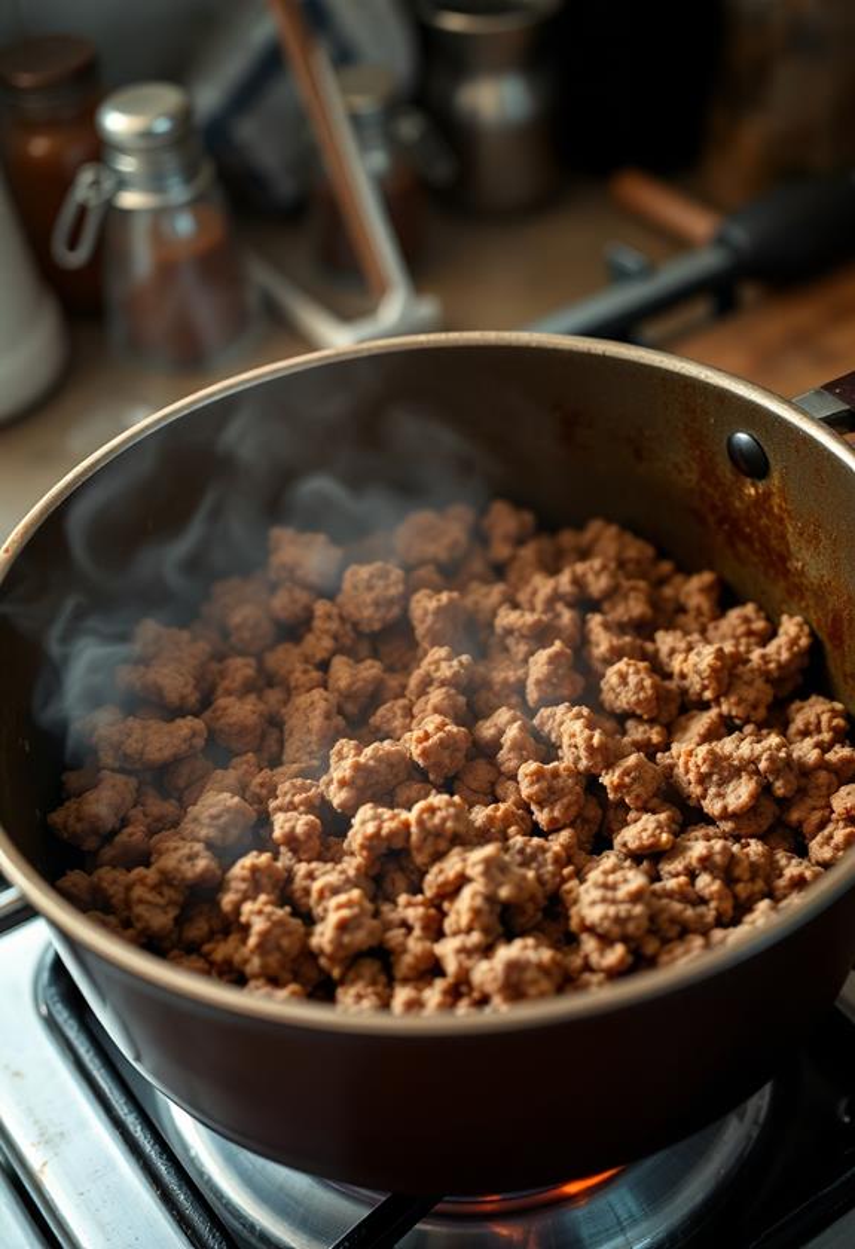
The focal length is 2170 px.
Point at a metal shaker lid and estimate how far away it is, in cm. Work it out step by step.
Location: (152, 144)
Edges: (133, 85), (170, 202)
Size in the image = sqrt((170 - 133)^2 + (202 - 85)^2) = 123 px
True size ≈ 4.2 cm
Depth = focal length * true size / size in the image = 2170 * 4.2 / 123 = 74.1 cm
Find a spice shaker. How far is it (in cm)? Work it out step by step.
Location: (158, 231)
Edges: (122, 88), (191, 365)
Size in the image = sqrt((191 - 122)^2 + (365 - 88)^2) = 285 px
True size ≈ 10.1 cm
Depth = focal length * true size / size in the image = 2170 * 10.1 / 285 = 76.9 cm
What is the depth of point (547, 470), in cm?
65.6
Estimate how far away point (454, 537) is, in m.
0.642
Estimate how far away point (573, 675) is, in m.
0.599
